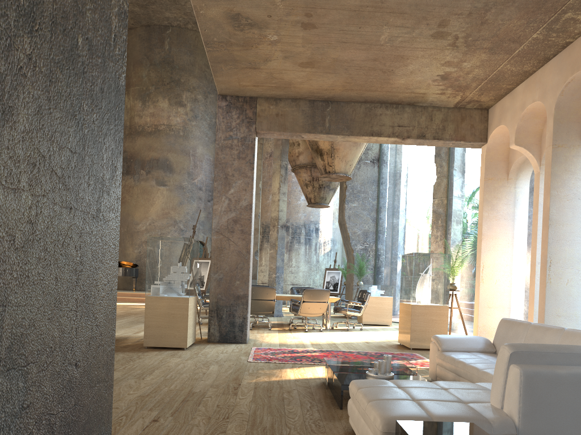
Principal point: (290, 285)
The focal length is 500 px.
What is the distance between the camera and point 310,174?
16598 mm

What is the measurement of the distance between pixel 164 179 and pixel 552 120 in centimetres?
1740

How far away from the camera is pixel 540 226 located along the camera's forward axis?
6982 mm

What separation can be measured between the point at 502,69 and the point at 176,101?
1723cm

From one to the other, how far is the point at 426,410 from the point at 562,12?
4704mm

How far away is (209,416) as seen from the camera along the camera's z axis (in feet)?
11.9

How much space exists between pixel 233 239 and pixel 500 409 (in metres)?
5.66

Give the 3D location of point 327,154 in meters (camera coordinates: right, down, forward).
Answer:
(0.89, -3.16, 12.10)

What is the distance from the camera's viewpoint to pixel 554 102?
19.7 ft

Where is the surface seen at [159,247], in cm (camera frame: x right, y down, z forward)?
(-1082, -312, 4127)

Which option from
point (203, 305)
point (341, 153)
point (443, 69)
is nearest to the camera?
point (443, 69)

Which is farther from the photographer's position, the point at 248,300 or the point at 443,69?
the point at 248,300

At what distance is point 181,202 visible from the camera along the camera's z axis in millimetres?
21220

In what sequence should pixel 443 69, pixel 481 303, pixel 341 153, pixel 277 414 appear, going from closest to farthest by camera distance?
pixel 277 414
pixel 443 69
pixel 481 303
pixel 341 153

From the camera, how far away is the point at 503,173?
794 cm

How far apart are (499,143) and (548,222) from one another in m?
2.39

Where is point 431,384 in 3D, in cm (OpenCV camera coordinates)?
(91, 65, 322)

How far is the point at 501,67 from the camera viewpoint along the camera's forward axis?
6.35 meters

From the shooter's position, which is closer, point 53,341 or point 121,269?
point 53,341

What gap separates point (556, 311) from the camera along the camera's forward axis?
6.01m

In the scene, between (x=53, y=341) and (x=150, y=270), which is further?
(x=150, y=270)

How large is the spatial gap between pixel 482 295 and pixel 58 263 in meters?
7.89

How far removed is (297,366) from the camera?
5.91 metres
